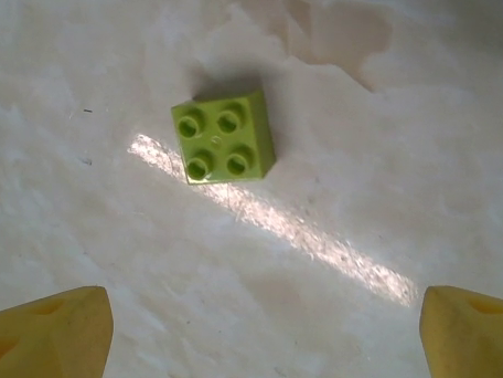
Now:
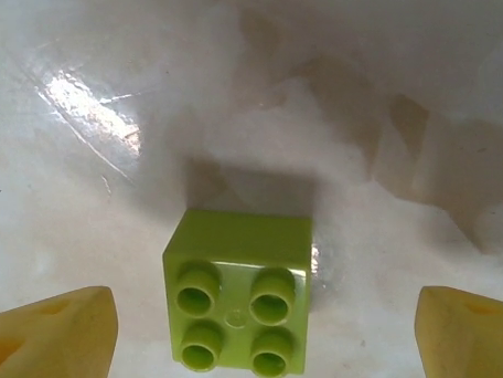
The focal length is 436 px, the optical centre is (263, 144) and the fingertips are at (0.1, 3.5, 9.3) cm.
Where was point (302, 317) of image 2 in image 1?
[251, 131]
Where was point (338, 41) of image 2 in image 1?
out of view
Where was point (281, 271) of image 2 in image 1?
[233, 102]
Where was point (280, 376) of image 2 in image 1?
[244, 174]
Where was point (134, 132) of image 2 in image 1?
[156, 56]
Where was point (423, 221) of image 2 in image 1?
[327, 77]
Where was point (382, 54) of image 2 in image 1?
out of view
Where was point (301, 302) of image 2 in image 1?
[249, 120]
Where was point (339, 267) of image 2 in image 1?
[288, 122]
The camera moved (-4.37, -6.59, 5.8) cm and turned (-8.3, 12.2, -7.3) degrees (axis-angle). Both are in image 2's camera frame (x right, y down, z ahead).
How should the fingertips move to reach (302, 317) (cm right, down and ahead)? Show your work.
Same point in image 1: (251, 131)
Lens distortion: small
Without the rotation = (251, 131) rotated by (8.3, -12.2, 7.3) degrees = (161, 58)
Disparity in y = 58 - 317 = -259 px
Pixels from centre = 58 - 144 = -86 px
Depth = (focal length * move down - pixels from centre * move ahead) / disparity = (436 * (-6.59) - (-86) * 5.8) / (-259) = (-2873.24 - (-498.8)) / (-259) = -2374.44 / (-259) = 9.2 cm
Right of the camera = (x - centre x) * depth / focal length = (302 - 263) * 9.2 / 436 = 0.8 cm
Down from the camera = (y - centre y) * depth / focal length = (317 - 144) * 9.2 / 436 = 3.7 cm
From the fingertips = (right, down, depth) - fingertips = (0.8, 3.7, 9.2) - (0.1, 3.5, 9.3) = (0.7, 0.2, -0.1) cm
Would the fingertips close on that exact spot? yes
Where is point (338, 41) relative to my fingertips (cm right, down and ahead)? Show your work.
Same point in image 1: out of view, so can't triangulate
Estimated depth: about 8.9 cm
Right of the camera = (x - centre x) * depth / focal length = (338 - 263) * 8.9 / 436 = 1.5 cm
Down from the camera = (y - centre y) * depth / focal length = (41 - 144) * 8.9 / 436 = -2.1 cm
From the fingertips = (right, down, depth) - fingertips = (1.5, -2.1, 8.9) - (0.1, 3.5, 9.3) = (1.4, -5.6, -0.4) cm
Would the fingertips close on that exact spot? no
